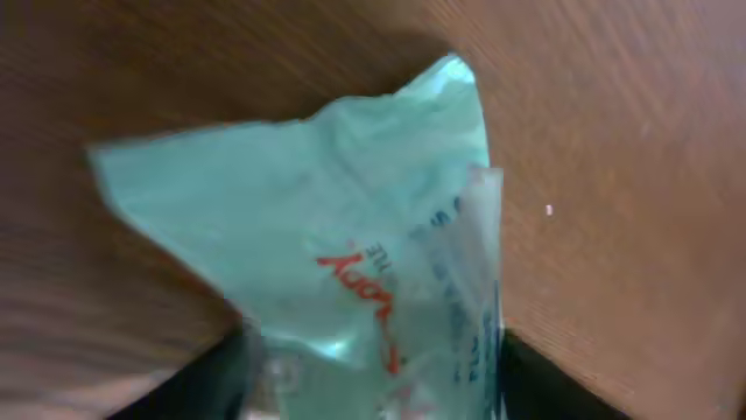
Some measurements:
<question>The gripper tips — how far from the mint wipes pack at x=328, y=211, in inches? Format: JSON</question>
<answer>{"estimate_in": 1.4}</answer>
